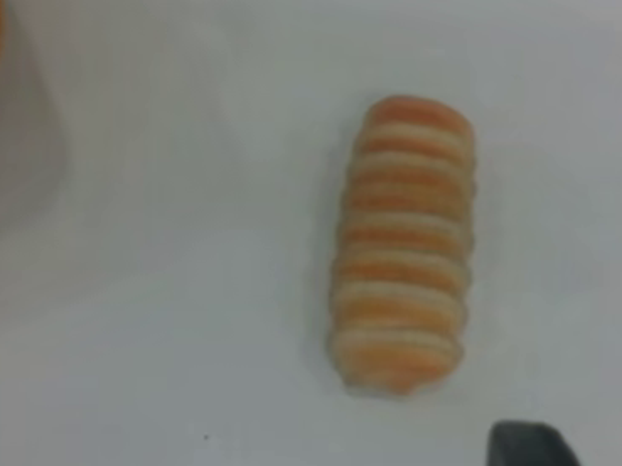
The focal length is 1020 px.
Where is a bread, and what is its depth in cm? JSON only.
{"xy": [400, 276], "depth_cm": 45.4}
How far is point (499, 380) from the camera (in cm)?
47.7
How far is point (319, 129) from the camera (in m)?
0.528
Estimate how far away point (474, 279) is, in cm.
49.7
